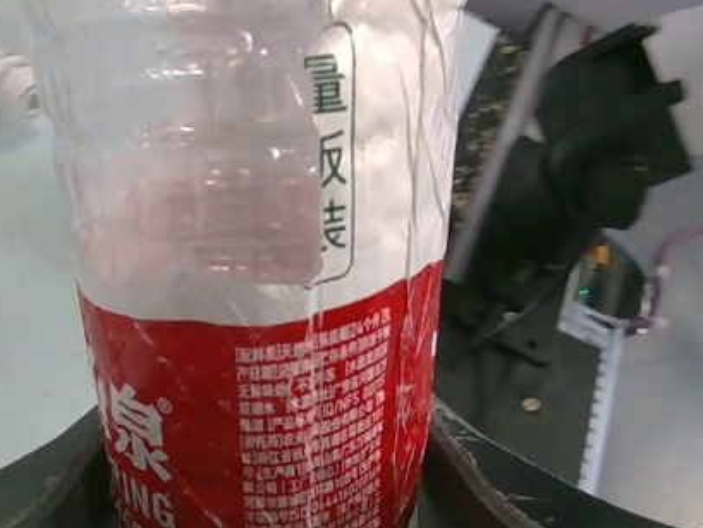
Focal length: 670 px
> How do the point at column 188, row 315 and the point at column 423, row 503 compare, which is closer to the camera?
the point at column 188, row 315
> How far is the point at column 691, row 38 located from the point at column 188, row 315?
37.3 centimeters
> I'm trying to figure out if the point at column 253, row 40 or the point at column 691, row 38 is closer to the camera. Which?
the point at column 253, row 40
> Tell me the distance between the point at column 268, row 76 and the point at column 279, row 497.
5.2 centimeters
